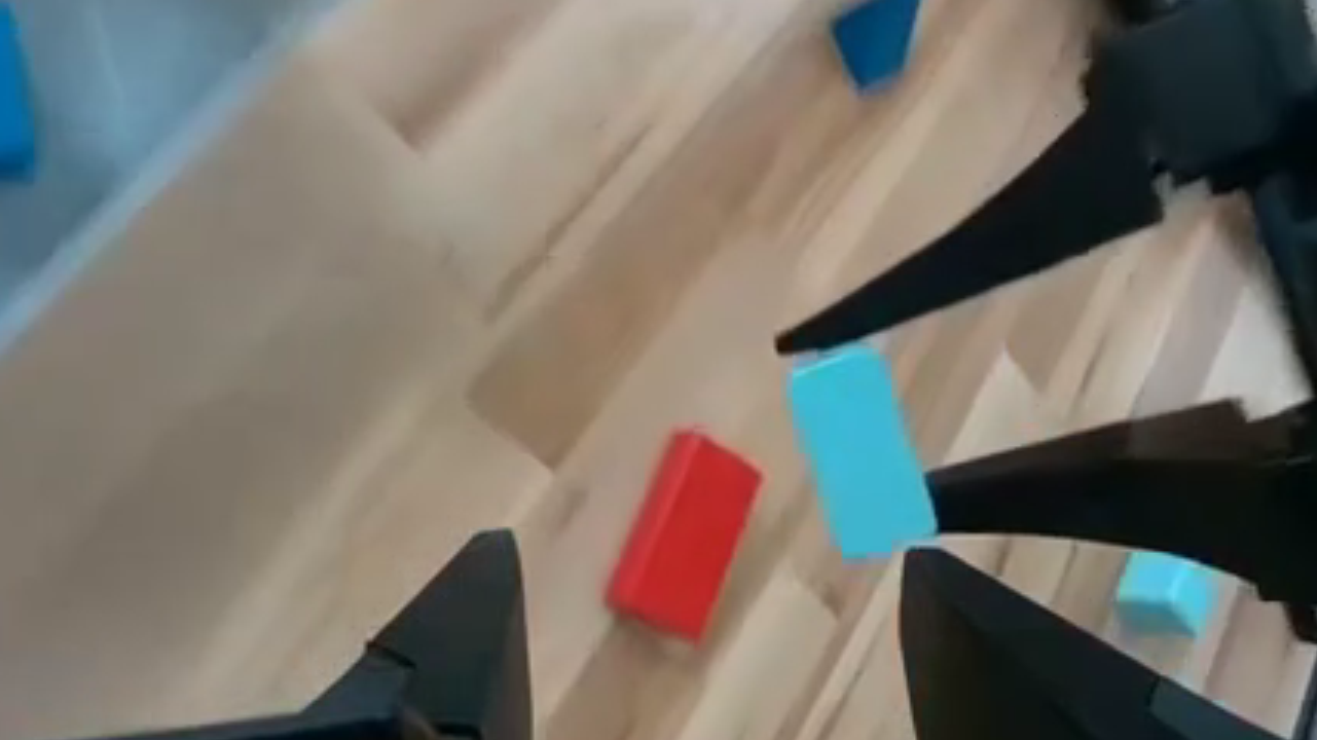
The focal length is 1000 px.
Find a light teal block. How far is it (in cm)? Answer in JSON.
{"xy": [1164, 602], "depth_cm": 44.6}
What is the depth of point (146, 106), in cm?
24.4
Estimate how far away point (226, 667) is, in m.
0.251
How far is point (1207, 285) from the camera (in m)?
0.531
